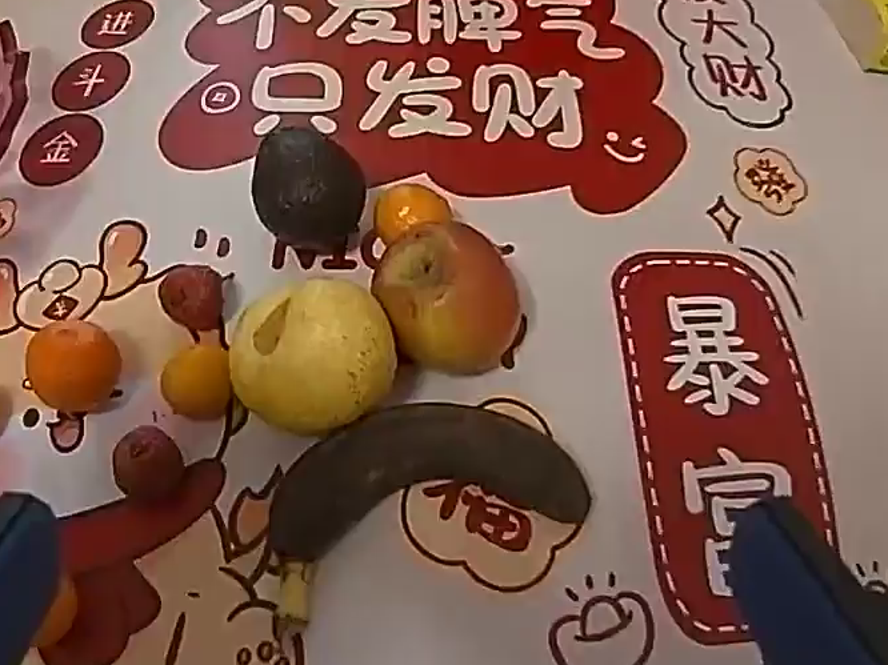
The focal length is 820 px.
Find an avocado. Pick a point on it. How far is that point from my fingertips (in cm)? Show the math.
Where the fingertips would meet: pixel (401, 490), depth ≈ 12.9 cm
Avocado: pixel (307, 181), depth ≈ 39.3 cm
Forward = object depth - fingertip depth = 39.3 - 12.9 = 26.4 cm
Right of the fingertips ≈ -4.3 cm
Down from the fingertips ≈ -7.7 cm
Total distance = √(forward² + right² + down²) = √(26.4² + (-4.3)² + (-7.7)²) = 27.8 cm
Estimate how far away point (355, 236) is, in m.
0.434
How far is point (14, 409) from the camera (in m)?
0.366
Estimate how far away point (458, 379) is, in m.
0.380
